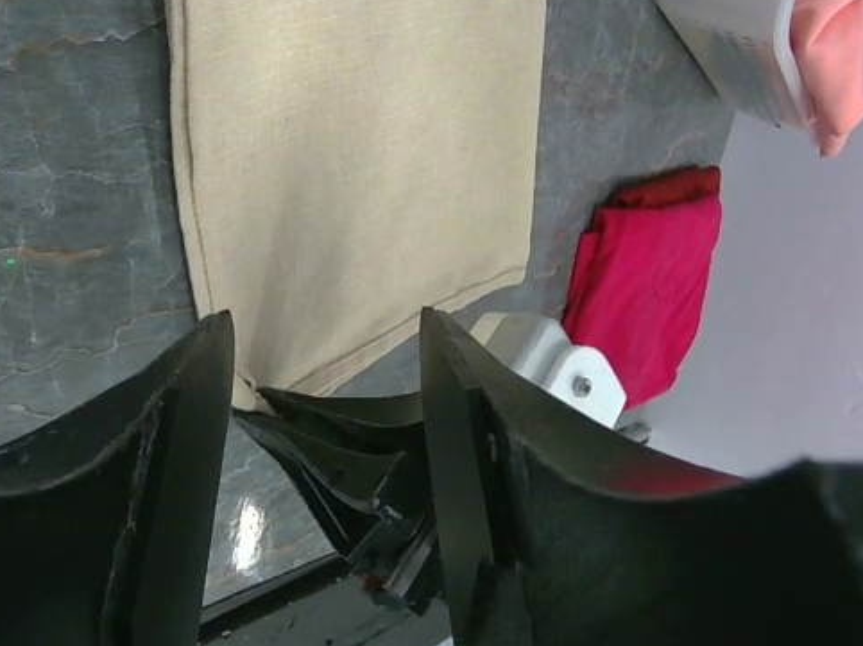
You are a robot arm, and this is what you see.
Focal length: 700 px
how much left or right till im lined up with the beige napkin near [355, 13]
I need it in centimetres.
About 1.2cm right, I think.

How far in front of the end effector tip, along its axis, is the beige napkin near [355, 13]? I need it in centimetres.
Around 18.4cm to go.

